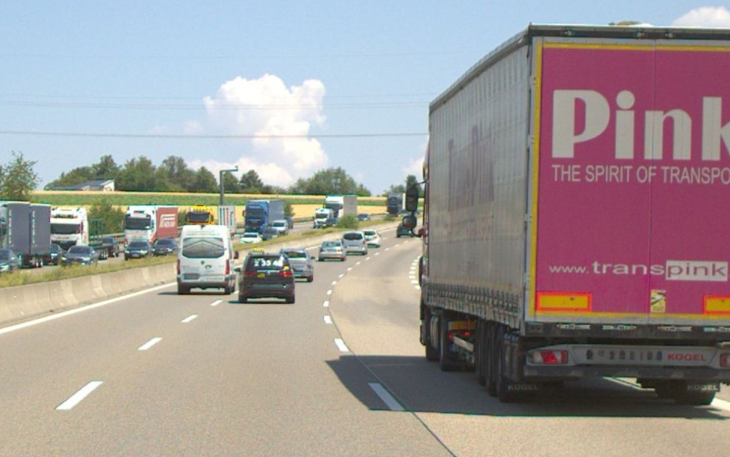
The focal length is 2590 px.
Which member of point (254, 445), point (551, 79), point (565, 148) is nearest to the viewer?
point (254, 445)

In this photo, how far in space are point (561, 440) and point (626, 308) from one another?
2.47 metres

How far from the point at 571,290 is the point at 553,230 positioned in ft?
2.79

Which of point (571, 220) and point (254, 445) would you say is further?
point (571, 220)

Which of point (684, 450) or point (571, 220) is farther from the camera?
point (571, 220)

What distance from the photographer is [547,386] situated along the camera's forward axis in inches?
1102

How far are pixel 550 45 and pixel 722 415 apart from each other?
4.32 m

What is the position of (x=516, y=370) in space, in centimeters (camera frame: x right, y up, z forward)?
(177, -165, 3048)

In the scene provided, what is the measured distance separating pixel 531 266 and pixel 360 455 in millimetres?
7608

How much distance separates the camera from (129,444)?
22.2 meters

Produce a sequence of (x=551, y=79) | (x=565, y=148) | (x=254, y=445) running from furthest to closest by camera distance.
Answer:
(x=551, y=79), (x=565, y=148), (x=254, y=445)

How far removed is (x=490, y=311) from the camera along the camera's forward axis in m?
34.1

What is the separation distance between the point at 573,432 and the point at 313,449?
144 inches

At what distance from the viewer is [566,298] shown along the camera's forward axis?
25.7 m

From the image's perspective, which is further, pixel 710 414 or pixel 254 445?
pixel 710 414

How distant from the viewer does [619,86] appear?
25526mm

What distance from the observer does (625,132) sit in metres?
25.8

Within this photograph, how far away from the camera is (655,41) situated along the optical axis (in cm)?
2569

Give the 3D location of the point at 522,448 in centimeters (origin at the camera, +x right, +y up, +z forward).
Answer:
(135, -187, 2225)

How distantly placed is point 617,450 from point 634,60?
500 centimetres

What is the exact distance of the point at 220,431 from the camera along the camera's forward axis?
77.9 feet

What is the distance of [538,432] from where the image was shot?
24.3 m

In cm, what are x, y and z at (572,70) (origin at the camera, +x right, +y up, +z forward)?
(204, 154, 2568)
